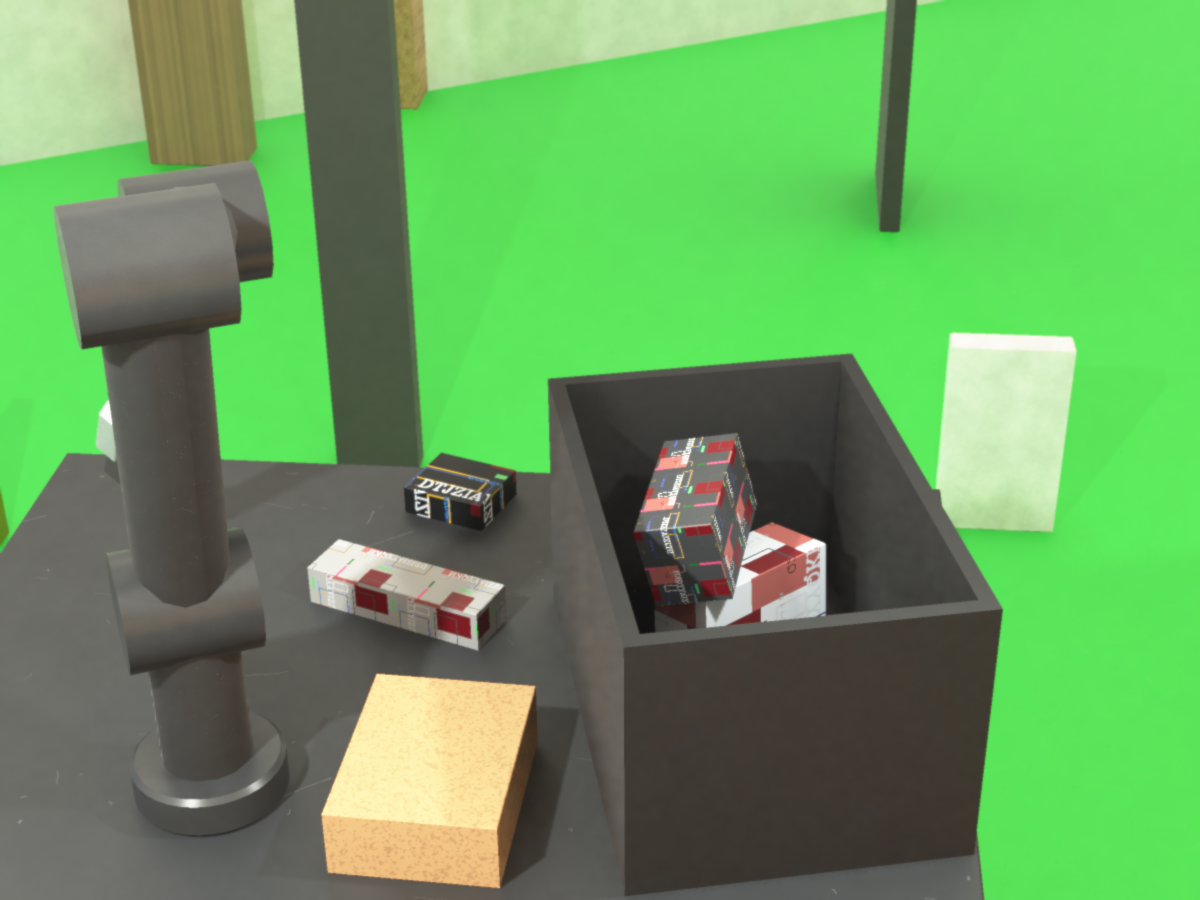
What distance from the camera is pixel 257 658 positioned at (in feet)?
5.305

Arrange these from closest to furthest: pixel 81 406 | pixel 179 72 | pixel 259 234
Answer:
pixel 259 234
pixel 81 406
pixel 179 72

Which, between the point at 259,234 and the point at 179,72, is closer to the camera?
the point at 259,234

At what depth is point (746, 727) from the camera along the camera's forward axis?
4.284ft

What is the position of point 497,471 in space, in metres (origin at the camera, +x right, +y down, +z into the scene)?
(-0.098, 0.021, 1.823)

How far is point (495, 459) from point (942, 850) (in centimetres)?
200.0

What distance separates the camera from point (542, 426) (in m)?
3.425

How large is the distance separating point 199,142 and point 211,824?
3.293m

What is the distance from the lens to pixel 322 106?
2971 mm

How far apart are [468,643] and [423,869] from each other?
0.933 ft

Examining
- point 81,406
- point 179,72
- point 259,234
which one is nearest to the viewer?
point 259,234

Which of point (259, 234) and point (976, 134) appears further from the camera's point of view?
point (976, 134)

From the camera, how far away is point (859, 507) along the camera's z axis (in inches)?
62.38

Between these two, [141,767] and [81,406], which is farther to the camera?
[81,406]

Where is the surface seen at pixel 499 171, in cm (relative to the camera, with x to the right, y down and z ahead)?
(-23.5, -65.3, 447.0)

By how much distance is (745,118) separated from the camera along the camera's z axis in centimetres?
475.4

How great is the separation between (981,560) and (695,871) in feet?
5.784

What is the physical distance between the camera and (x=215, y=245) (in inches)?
45.26

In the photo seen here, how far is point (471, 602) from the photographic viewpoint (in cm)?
161.9

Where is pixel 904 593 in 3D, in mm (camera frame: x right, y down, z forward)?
(235, 111, 1475)

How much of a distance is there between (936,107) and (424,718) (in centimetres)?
365.4

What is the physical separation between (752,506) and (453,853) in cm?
38.8

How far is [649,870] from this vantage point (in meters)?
1.358
